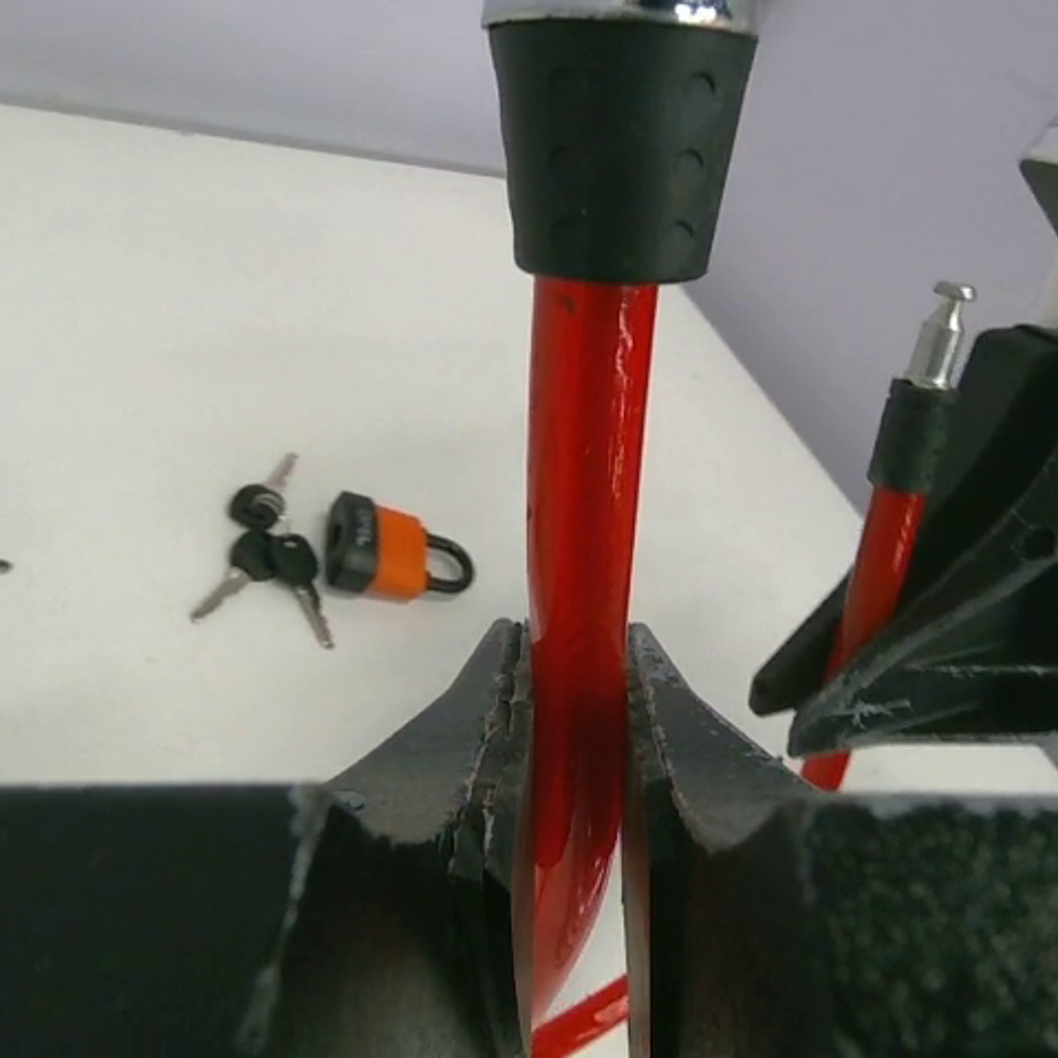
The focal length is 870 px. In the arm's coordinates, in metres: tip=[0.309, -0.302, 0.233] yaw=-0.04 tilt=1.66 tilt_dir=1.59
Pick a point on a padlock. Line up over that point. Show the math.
Padlock: at (378, 545)
Spot straight below the gripper: (232, 989)
Error right in the image ≈ 0.003 m
Error up in the image ≈ 0.176 m
Image right, in the arm's axes = (cos(yaw), sin(yaw)) = (cos(-0.04), sin(-0.04)) = (0.999, -0.040)
Image up, in the arm's axes = (-sin(yaw), cos(yaw)) = (0.040, 0.999)
Move = error right · image right + error up · image up = 0.003 · (0.999, -0.040) + 0.176 · (0.040, 0.999) = (0.010, 0.176) m
Target = tip + move = (0.309, -0.302) + (0.010, 0.176) = (0.319, -0.126) m
Length of the move = √(0.010² + 0.176²) = 0.176 m
Lined up already (within 0.02 m)? 0.176 ≥ 0.02, so no
